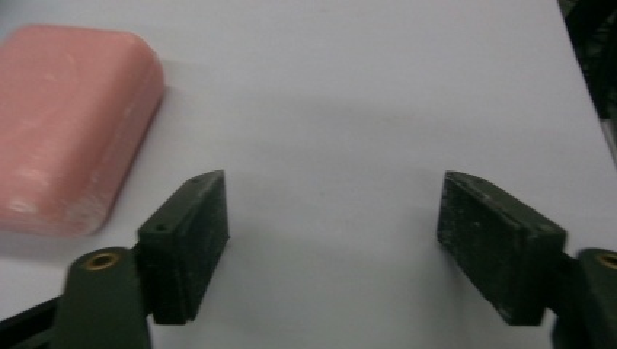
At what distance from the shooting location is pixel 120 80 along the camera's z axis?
0.358 ft

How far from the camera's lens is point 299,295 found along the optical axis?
0.307ft

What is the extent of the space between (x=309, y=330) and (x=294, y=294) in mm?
11

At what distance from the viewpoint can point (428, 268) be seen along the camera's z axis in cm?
9.7

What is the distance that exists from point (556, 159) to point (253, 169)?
0.110 meters

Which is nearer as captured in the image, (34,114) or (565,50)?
(34,114)

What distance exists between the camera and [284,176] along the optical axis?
4.46 inches

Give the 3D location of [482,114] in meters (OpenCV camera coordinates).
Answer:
(0.069, -0.024, 0.125)

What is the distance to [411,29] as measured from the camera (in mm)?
151

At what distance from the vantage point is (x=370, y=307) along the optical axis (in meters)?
0.091

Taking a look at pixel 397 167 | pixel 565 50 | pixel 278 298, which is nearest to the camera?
pixel 278 298

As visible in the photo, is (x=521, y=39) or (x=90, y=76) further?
(x=521, y=39)

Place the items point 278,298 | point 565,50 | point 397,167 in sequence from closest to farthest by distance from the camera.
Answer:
point 278,298 < point 397,167 < point 565,50

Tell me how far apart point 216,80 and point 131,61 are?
0.111ft

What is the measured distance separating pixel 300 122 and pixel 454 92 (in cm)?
6.5

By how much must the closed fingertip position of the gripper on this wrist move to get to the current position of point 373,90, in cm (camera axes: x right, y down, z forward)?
(1.8, -4.1, 2.0)

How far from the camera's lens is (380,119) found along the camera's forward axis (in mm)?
125

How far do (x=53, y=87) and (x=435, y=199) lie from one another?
5.26 inches

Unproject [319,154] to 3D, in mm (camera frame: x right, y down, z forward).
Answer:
(4, -7, 118)

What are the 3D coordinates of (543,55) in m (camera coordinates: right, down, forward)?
(0.105, -0.053, 0.139)

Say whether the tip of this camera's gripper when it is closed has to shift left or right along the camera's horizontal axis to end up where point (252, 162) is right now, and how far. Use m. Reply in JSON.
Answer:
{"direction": "left", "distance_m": 0.029}

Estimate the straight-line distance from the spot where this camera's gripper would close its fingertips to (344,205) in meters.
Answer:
0.007

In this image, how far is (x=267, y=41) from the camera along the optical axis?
15.0 cm

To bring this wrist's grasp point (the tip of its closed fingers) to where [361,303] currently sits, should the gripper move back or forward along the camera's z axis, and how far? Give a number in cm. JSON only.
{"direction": "back", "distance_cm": 2.0}

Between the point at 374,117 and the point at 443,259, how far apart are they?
2.30 inches

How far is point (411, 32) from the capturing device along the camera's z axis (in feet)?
0.492

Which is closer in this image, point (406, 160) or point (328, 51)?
point (406, 160)
